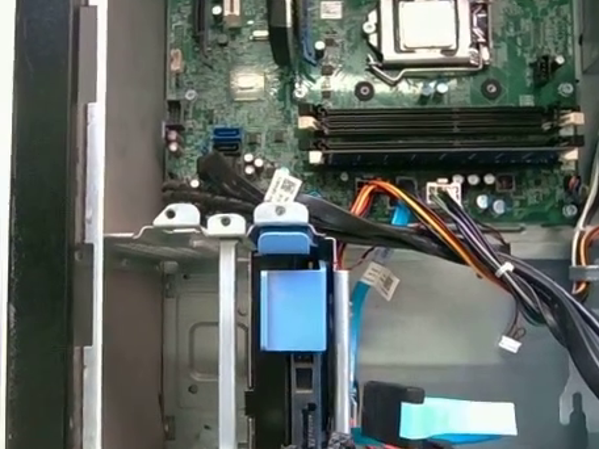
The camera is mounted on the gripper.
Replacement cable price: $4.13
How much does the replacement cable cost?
It costs $4.13.
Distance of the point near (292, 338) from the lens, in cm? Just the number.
16
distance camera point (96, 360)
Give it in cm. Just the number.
16
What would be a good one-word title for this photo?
Hardware
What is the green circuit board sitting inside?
The green circuit board is inside an open metal case.
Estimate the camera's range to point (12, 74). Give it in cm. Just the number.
16
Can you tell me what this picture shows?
It shows the inside of an open desktop computer, with a green motherboard, bundles of cables and a blue and black plastic part in a metal frame.
